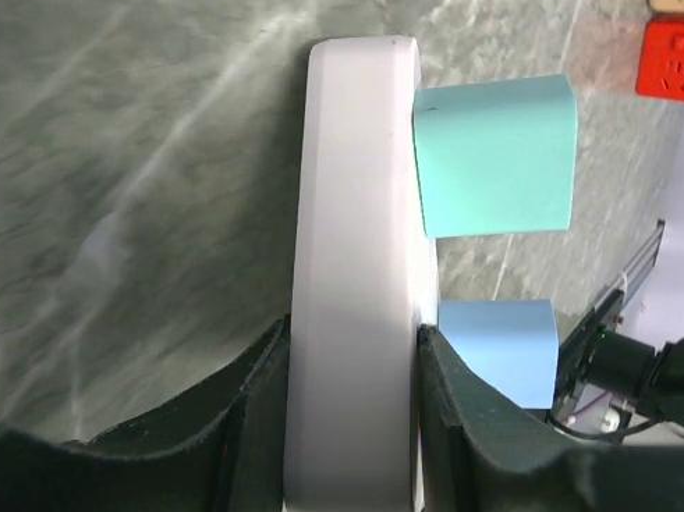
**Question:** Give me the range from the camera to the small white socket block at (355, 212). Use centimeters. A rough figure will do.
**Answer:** 14

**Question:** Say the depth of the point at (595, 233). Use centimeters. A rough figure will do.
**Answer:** 49

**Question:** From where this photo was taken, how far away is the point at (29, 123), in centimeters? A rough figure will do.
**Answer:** 12

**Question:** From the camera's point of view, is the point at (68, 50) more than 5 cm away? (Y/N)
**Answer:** Y.

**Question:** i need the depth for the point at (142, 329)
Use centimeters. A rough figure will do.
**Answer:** 16

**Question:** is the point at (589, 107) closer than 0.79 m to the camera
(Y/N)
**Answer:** Y.

